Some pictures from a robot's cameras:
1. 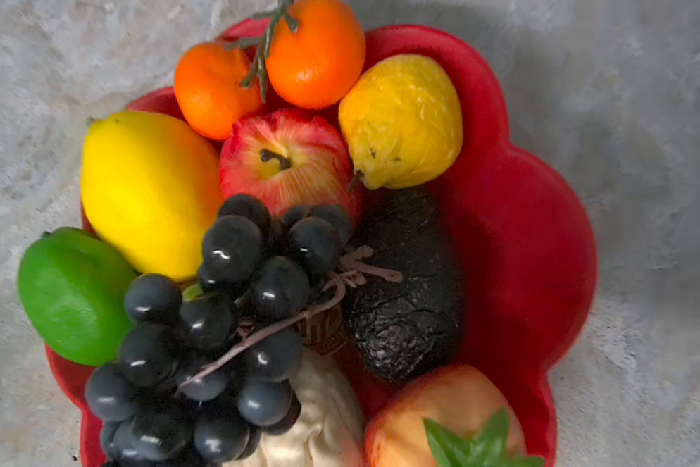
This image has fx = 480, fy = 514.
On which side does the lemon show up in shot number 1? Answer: left
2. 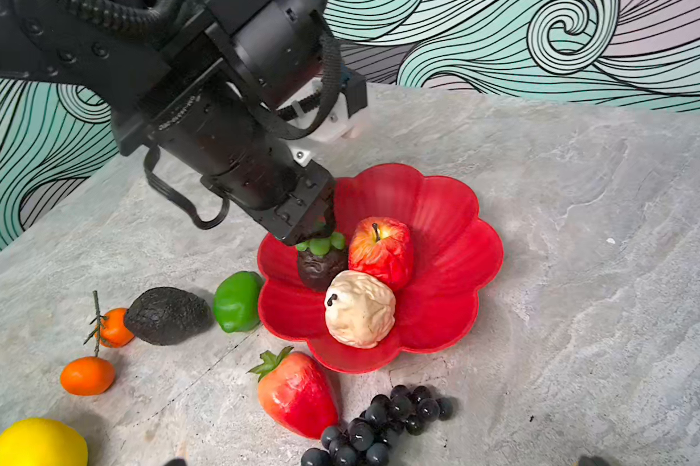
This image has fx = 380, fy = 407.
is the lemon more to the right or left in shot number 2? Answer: left
